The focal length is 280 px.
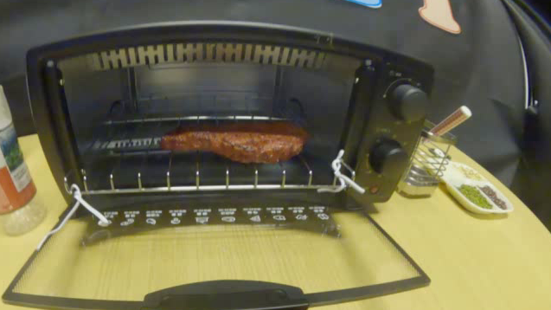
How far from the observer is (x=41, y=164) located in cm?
32.8

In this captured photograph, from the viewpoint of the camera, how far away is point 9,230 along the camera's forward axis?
18.0cm

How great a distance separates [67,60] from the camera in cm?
15.4

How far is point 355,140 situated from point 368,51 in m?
0.093

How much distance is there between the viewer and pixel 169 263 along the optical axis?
0.194m

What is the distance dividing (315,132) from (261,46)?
0.145 m

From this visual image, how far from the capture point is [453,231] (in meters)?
0.299

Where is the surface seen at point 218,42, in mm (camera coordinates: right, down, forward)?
(-34, -92, 179)

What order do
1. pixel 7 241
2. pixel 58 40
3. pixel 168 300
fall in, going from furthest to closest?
pixel 7 241
pixel 58 40
pixel 168 300

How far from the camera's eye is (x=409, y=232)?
282 mm

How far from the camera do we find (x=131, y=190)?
22.9cm

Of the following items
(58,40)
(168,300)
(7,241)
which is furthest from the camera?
(7,241)

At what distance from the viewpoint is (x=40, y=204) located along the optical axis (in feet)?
0.708

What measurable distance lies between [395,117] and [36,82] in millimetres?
299

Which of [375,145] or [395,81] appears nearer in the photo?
[395,81]

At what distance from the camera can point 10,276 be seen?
0.137 meters

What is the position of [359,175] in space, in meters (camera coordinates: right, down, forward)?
(0.082, 0.019, 0.263)

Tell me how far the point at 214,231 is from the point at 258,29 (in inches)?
7.77

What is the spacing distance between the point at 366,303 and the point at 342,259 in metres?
0.052

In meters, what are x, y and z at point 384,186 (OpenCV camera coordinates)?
(0.117, 0.031, 0.280)

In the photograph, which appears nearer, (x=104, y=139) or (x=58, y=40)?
(x=58, y=40)

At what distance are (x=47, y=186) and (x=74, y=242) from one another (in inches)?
5.85

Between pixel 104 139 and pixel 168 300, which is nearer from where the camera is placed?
pixel 168 300
